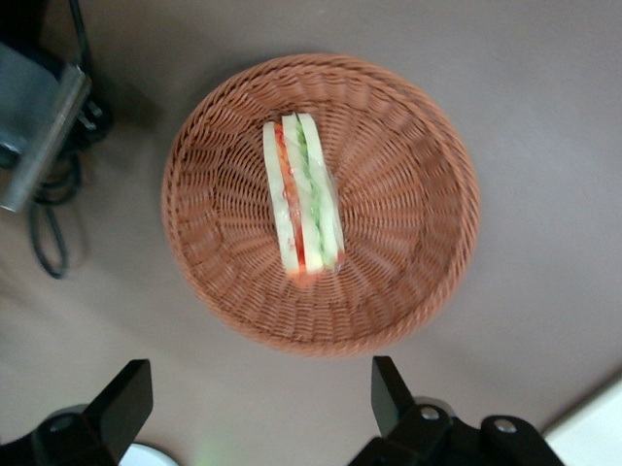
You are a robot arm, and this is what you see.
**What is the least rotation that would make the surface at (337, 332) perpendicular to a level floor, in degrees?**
33

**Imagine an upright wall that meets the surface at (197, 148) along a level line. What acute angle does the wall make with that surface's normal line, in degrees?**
62

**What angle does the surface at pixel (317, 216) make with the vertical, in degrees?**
44

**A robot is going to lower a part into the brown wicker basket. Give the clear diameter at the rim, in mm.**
273

